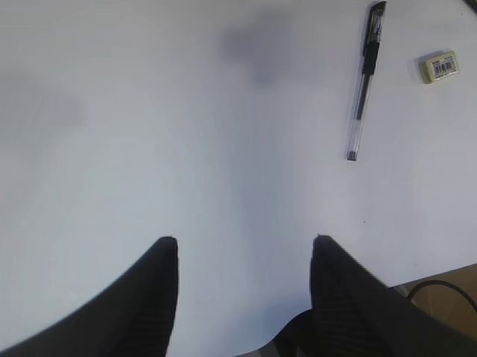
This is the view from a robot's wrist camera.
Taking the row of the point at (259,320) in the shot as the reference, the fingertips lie above it.
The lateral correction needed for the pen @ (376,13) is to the right.
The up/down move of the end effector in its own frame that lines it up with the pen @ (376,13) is 8.3 cm up.
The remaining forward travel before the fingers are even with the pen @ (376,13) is 27.3 cm.
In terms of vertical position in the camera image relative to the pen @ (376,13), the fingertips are further down.
